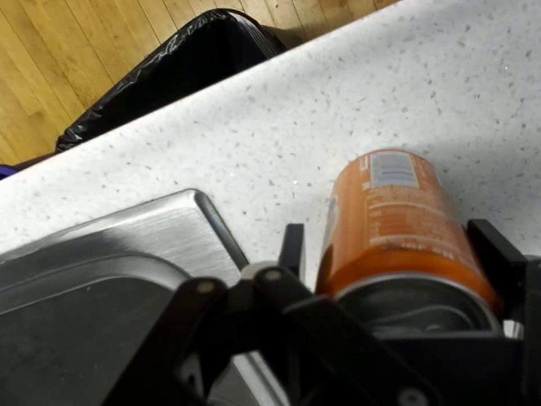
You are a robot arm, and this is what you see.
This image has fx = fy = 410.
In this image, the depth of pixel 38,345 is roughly 0.501 meters.
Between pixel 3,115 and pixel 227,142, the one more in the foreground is pixel 227,142.
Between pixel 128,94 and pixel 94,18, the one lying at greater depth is pixel 94,18.
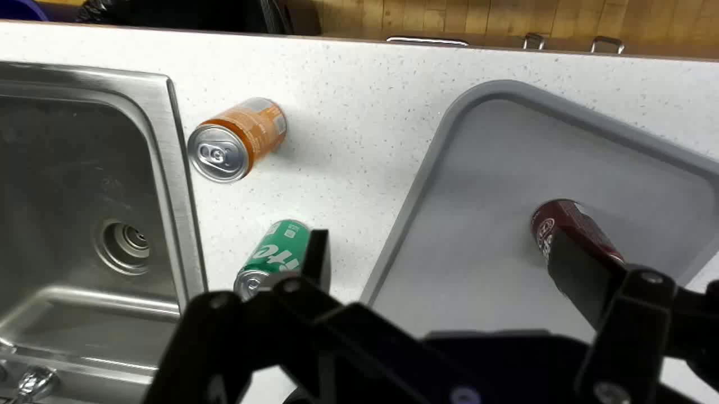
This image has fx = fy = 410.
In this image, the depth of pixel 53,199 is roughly 0.685 meters.
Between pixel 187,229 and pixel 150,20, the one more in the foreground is pixel 187,229.
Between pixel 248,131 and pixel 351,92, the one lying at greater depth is pixel 351,92.
